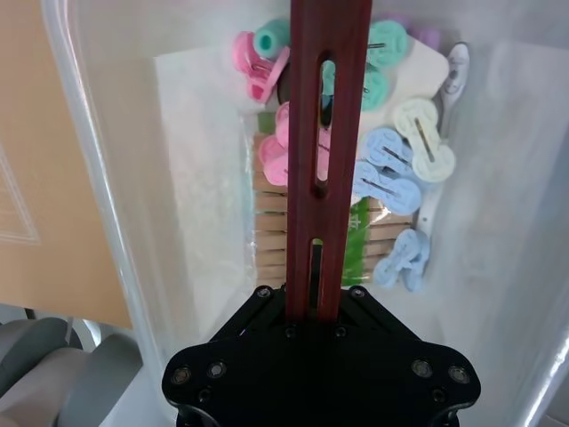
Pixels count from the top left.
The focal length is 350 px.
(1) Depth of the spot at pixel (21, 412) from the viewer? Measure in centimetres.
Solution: approximately 49.5 cm
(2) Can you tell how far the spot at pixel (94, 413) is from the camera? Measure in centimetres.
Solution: approximately 50.7 cm
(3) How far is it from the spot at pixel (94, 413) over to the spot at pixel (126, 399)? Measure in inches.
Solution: approximately 1.7 in
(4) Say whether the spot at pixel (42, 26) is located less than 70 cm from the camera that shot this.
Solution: yes
